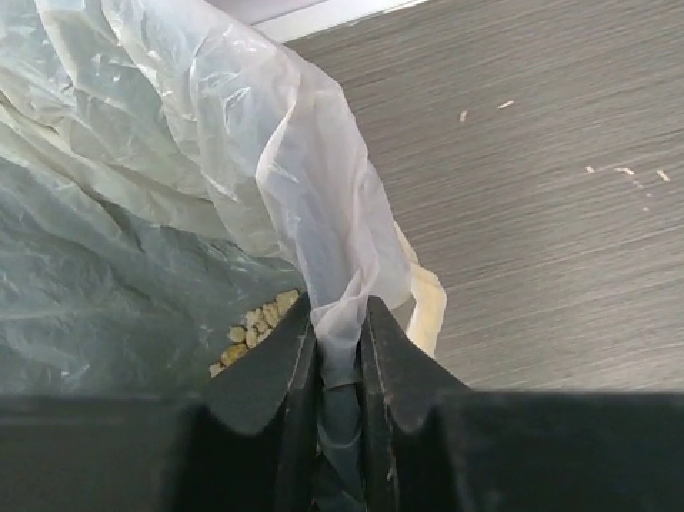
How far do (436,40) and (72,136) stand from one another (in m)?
0.26

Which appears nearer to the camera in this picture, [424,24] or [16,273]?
[16,273]

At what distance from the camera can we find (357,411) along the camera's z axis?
119 millimetres

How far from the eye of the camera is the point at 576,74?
37.0 centimetres

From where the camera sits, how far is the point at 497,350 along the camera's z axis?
368 millimetres

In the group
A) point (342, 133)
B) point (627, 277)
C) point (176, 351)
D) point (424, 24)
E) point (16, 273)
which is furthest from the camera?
point (424, 24)

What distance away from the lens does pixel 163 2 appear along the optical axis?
0.14m

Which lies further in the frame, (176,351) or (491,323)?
(491,323)

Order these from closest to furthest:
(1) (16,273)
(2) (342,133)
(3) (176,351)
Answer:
1. (2) (342,133)
2. (1) (16,273)
3. (3) (176,351)

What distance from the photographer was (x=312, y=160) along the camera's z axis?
0.13 metres

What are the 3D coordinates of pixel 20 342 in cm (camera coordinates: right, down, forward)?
(-14.7, 4.0, 25.8)

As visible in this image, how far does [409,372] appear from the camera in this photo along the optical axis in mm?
91

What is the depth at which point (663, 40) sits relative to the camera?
14.27 inches

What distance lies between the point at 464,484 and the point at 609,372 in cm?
36.5

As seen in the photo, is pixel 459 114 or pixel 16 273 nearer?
pixel 16 273

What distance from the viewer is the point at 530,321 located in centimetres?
36.5

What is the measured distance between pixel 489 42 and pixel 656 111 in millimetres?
119

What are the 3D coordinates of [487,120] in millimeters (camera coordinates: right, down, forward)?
(99, -92, 377)

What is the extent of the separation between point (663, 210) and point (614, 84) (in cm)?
8.9

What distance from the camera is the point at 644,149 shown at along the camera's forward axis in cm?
36.0

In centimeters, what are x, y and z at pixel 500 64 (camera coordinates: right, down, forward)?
(10.9, -13.1, 37.8)

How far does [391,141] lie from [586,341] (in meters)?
0.18

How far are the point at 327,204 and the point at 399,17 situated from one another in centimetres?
30.9
